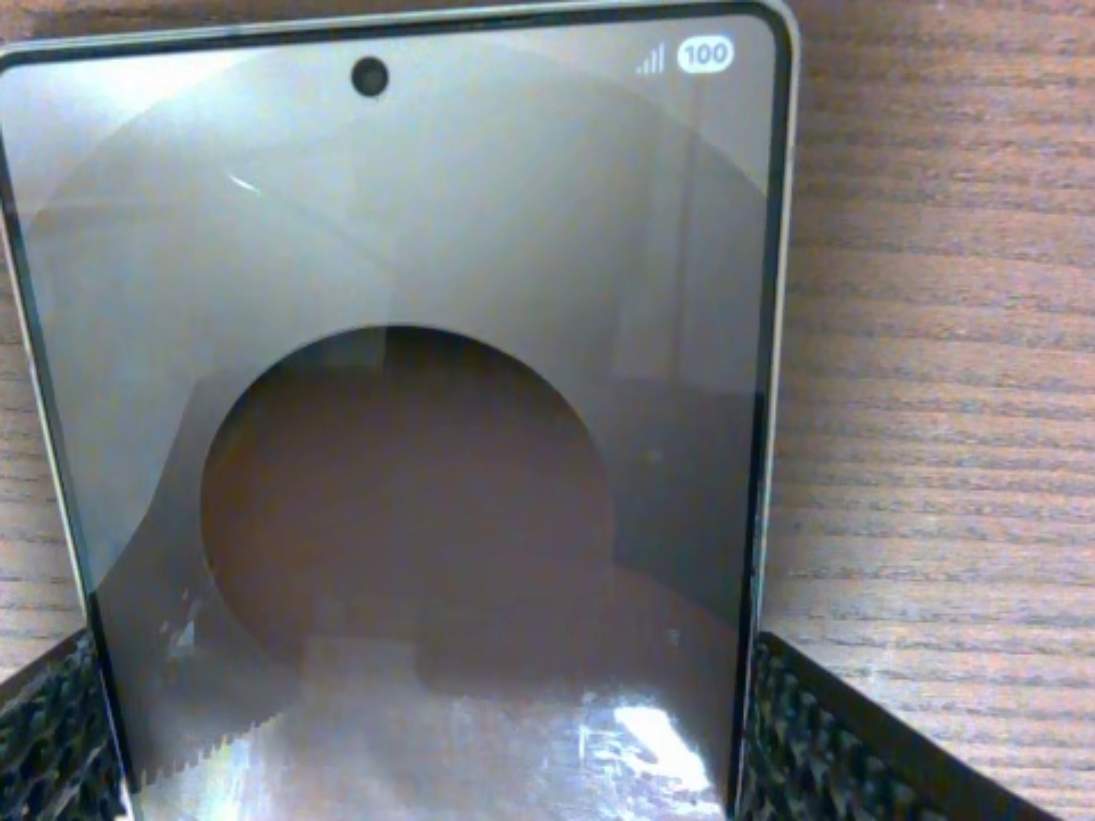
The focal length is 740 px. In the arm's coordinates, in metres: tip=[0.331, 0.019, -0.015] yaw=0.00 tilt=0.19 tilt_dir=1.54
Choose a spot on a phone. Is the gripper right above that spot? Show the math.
Phone: at (400, 231)
Going straight down, the gripper lands at: (439, 673)
Gap right in the picture ≈ -0.004 m
Gap up in the picture ≈ 0.056 m
Picture right, in the arm's axes = (cos(yaw), sin(yaw)) = (cos(0.00), sin(0.00)) = (1.000, 0.000)
Picture up, in the arm's axes = (-sin(yaw), cos(yaw)) = (0.000, 1.000)
Move = gap right × picture right + gap up × picture up = -0.004 × (1.000, 0.000) + 0.056 × (0.000, 1.000) = (-0.004, 0.056) m
New position = tip + move = (0.331, 0.019) + (-0.004, 0.056) = (0.327, 0.075) m
Length of the move = √((-0.004)² + 0.056²) = 0.056 m
Lined up (within 0.02 m)? 0.056 ≥ 0.02, so no
